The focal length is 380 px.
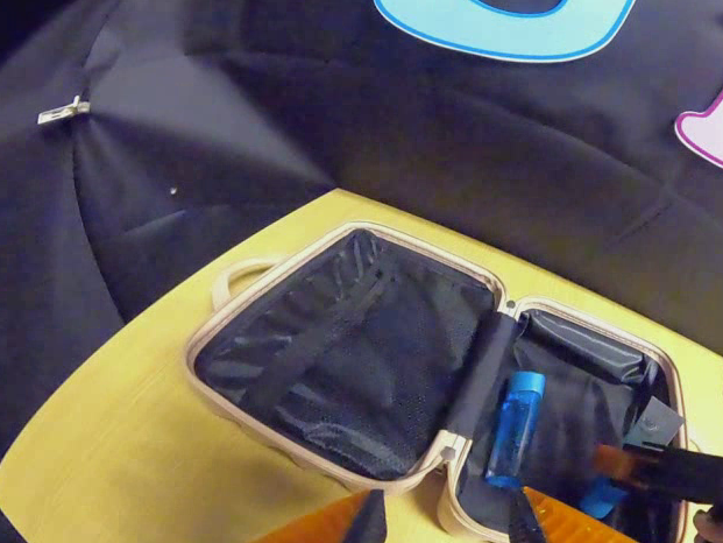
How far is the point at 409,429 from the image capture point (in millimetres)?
268

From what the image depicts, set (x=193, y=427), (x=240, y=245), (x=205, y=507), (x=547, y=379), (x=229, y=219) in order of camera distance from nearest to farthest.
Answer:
(x=205, y=507) → (x=193, y=427) → (x=547, y=379) → (x=240, y=245) → (x=229, y=219)

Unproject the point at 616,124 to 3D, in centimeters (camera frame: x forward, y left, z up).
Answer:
(32.2, -26.9, 20.8)

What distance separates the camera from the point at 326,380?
30.1cm

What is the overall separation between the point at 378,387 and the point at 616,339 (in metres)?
0.290

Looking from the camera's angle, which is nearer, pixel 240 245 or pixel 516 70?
pixel 516 70

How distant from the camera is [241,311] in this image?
0.340 metres

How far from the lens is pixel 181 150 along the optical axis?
56.1 centimetres

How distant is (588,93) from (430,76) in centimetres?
18.7

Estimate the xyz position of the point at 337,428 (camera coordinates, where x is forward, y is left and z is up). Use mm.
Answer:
(264, 24, -134)

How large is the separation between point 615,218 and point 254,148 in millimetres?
563

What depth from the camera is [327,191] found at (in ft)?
2.122

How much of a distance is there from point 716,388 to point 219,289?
0.751 meters

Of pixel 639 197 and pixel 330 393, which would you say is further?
pixel 639 197

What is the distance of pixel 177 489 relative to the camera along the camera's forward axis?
23.6cm

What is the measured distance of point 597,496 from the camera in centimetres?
20.2

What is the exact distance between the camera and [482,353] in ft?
1.055

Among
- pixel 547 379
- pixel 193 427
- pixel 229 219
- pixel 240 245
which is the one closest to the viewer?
pixel 193 427

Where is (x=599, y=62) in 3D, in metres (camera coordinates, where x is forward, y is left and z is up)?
(0.284, -0.227, 0.276)

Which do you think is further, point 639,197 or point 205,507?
point 639,197

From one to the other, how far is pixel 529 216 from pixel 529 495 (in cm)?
45.0

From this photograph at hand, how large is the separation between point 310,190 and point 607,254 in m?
0.497

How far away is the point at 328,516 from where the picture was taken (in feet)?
0.343
